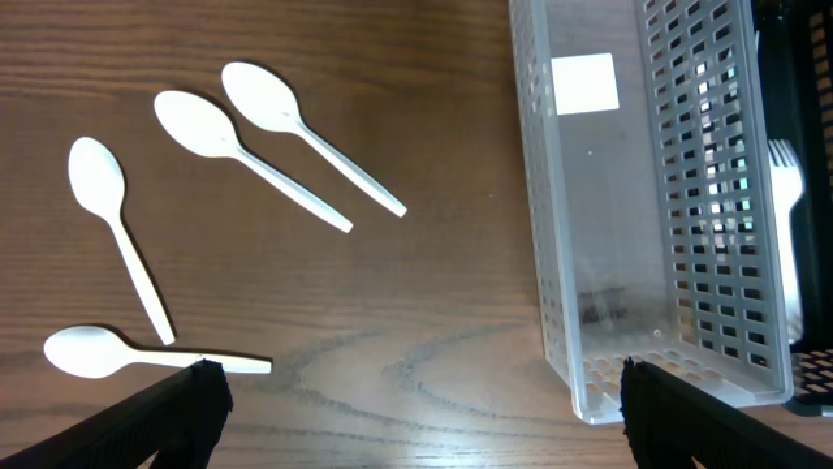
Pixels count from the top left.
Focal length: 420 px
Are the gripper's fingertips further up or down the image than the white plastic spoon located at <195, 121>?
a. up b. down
b.
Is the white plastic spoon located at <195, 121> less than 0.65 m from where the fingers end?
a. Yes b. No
a.
